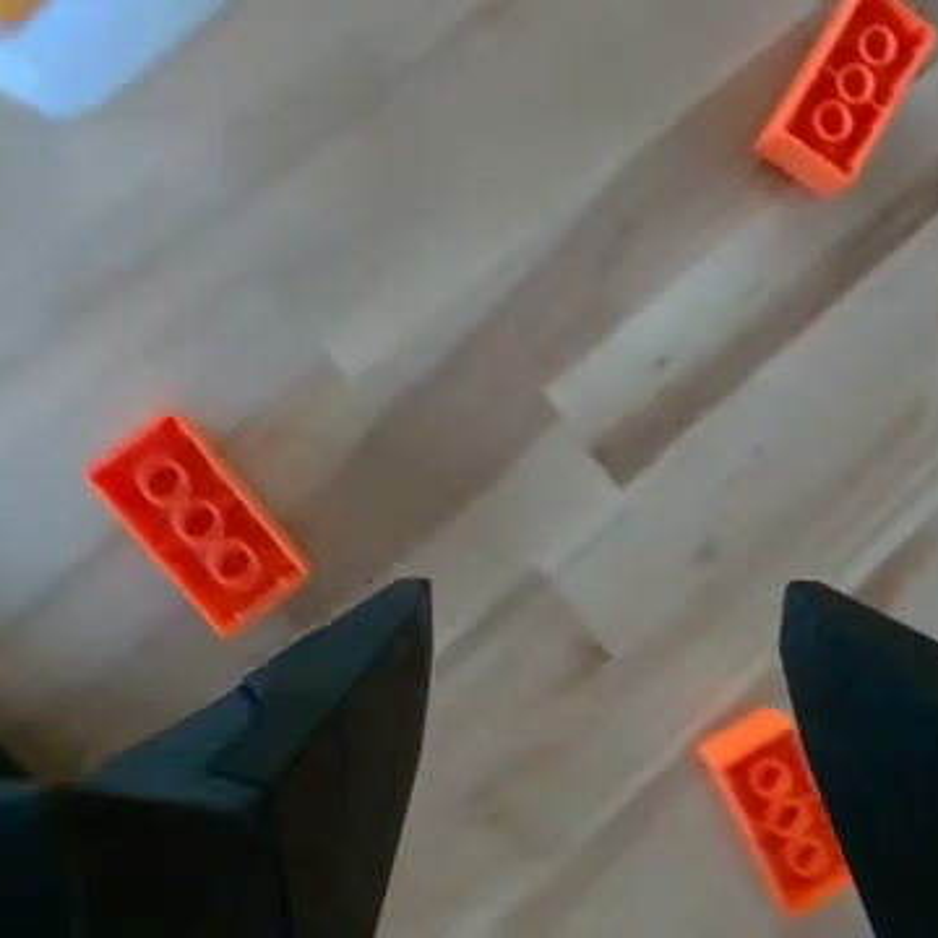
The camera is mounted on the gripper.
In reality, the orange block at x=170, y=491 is 1.2 inches wide.
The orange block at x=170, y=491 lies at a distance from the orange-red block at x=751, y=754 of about 8.2 inches.
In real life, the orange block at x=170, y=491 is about 2.5 inches long.
